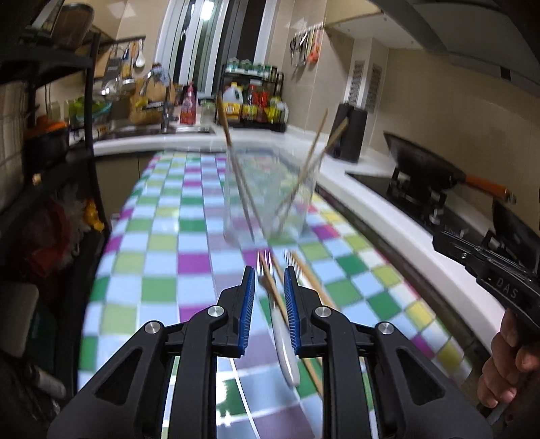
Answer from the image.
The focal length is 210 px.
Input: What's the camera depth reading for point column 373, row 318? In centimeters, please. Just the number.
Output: 24.2
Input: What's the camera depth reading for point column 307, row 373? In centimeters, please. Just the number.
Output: 17.3
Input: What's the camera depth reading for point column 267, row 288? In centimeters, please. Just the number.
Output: 27.1
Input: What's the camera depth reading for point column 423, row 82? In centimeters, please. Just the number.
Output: 63.4
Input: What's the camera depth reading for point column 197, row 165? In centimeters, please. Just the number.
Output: 61.6
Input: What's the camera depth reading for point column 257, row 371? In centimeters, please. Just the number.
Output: 17.0
